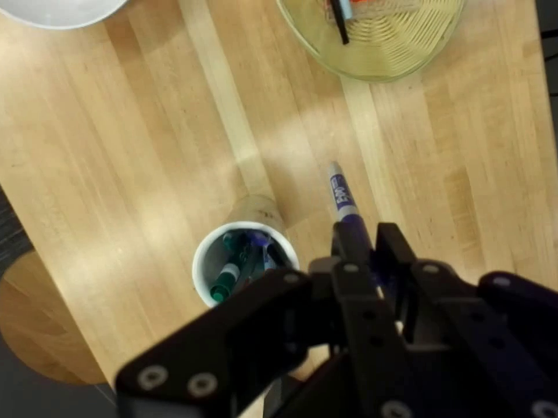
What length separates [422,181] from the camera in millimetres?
472

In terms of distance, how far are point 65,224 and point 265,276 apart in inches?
17.65

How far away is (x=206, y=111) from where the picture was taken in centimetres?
45.6

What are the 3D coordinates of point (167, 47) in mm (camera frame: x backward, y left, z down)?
(-438, 113, -164)

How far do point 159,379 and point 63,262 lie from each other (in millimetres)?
490

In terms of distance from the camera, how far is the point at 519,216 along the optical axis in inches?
18.89

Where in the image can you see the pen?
(343, 194)

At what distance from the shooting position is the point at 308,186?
47.7 centimetres

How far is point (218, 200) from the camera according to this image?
48.5cm

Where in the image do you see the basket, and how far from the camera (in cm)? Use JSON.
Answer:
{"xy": [386, 69], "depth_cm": 39.4}

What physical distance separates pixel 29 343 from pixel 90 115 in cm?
69.1

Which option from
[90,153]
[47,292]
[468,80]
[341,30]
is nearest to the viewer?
[341,30]

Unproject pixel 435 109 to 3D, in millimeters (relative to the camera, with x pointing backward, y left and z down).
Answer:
(-448, -166, -106)

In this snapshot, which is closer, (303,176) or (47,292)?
(303,176)

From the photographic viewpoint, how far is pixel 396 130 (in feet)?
1.495

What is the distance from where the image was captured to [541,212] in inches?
18.81

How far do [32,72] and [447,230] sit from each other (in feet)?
1.574

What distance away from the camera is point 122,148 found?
0.470 m

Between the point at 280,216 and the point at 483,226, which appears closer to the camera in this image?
the point at 280,216
